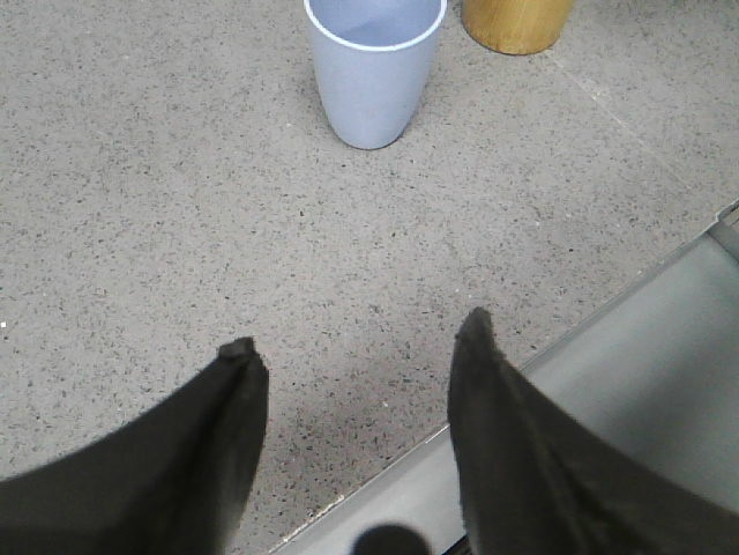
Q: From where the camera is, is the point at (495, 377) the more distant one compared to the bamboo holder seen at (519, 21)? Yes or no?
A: No
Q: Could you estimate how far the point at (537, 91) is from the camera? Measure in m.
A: The point at (537, 91) sits about 0.426 meters away.
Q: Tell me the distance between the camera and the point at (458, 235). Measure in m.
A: It's about 0.369 meters away.
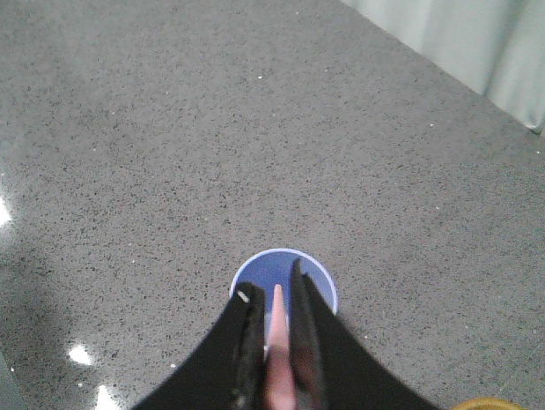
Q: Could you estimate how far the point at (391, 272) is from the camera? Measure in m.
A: The point at (391, 272) sits about 0.451 meters away.
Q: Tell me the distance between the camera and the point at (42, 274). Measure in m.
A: It's about 0.424 meters away.
